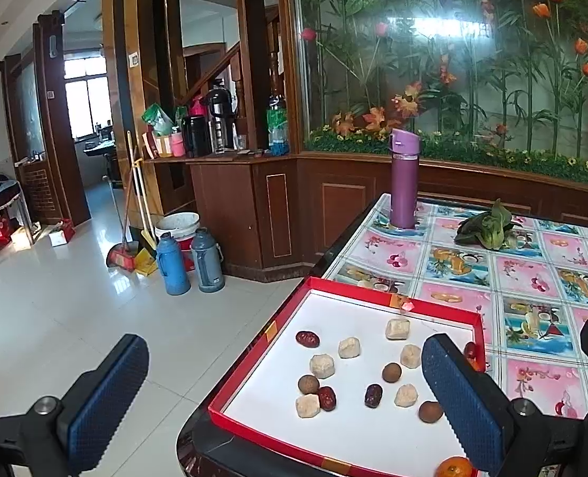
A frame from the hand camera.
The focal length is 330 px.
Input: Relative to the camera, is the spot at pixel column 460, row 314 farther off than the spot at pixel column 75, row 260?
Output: No.
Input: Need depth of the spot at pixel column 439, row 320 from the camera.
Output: 41.4 centimeters.
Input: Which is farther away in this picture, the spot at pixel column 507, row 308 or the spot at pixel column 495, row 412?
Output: The spot at pixel column 507, row 308.
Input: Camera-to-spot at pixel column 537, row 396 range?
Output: 27.2 centimeters.
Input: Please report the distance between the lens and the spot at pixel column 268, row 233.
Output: 177.7 centimeters.
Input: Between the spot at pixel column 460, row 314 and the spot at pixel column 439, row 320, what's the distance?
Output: 3.0 centimeters.
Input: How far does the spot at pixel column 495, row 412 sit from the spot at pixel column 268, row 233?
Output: 172.7 centimeters.
